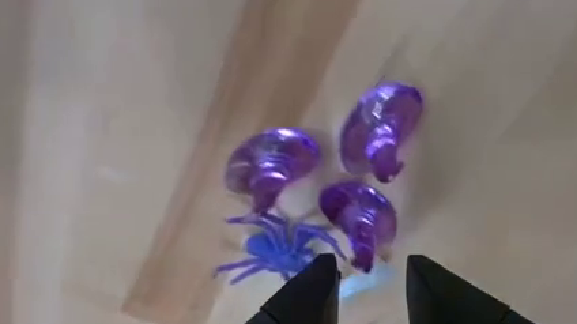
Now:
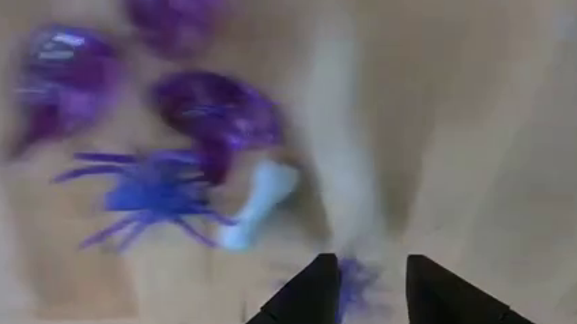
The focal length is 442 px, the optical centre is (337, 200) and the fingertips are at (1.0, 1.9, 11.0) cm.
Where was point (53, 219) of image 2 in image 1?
[200, 244]
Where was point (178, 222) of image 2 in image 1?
[284, 275]
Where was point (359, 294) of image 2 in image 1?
out of view
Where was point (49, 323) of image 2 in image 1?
[125, 317]
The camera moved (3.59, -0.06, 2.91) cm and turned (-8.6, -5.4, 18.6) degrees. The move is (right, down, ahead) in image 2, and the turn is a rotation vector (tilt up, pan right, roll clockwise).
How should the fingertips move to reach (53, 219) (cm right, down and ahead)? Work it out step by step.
Same point in image 1: (200, 244)
Lens distortion: small
Corrected for the turn = (200, 244) rotated by (8.6, 5.4, -18.6) degrees = (255, 212)
Parallax in x = 255 - 53 = 202 px
Pixels from centre = 255 - 337 = -82 px
Depth = (focal length * move right - pixels from centre * move ahead) / parallax = (442 * 3.59 - (-82) * 2.91) / 202 = (1586.78 - (-238.62)) / 202 = 1825.4 / 202 = 9.0 cm
Right of the camera = (x - centre x) * depth / focal length = (53 - 337) * 9.0 / 442 = -5.8 cm
Down from the camera = (y - centre y) * depth / focal length = (219 - 200) * 9.0 / 442 = 0.4 cm
From the fingertips = (right, down, depth) - fingertips = (-5.8, 0.4, 9.0) - (1.0, 1.9, 11.0) = (-6.8, -1.5, -2.0) cm
Is that point where the fingertips would close? no
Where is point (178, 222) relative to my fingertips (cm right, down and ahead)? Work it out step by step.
Same point in image 1: (284, 275)
Lens distortion: small
Corrected for the turn = (284, 275) rotated by (8.6, 5.4, -18.6) degrees = (341, 215)
Parallax in x = 341 - 178 = 163 px
Pixels from centre = 341 - 337 = 4 px
Depth = (focal length * move right - pixels from centre * move ahead) / parallax = (442 * 3.59 - 4 * 2.91) / 163 = (1586.78 - 11.64) / 163 = 1575.14 / 163 = 9.7 cm
Right of the camera = (x - centre x) * depth / focal length = (178 - 337) * 9.7 / 442 = -3.5 cm
Down from the camera = (y - centre y) * depth / focal length = (222 - 200) * 9.7 / 442 = 0.5 cm
From the fingertips = (right, down, depth) - fingertips = (-3.5, 0.5, 9.7) - (1.0, 1.9, 11.0) = (-4.5, -1.4, -1.3) cm
Is that point where the fingertips would close? maybe
